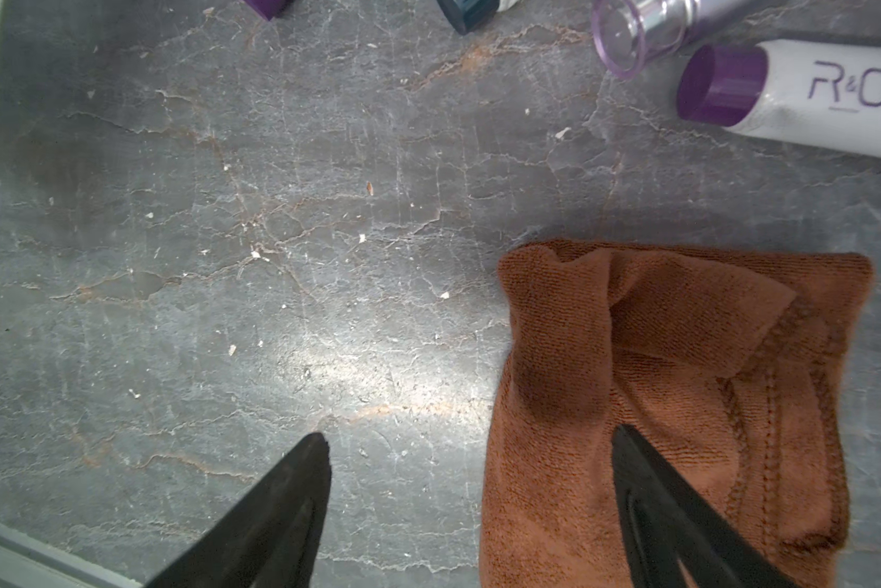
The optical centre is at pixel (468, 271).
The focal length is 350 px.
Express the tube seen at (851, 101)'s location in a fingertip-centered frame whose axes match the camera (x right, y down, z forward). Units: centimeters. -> (14.2, -10.7, 3.5)
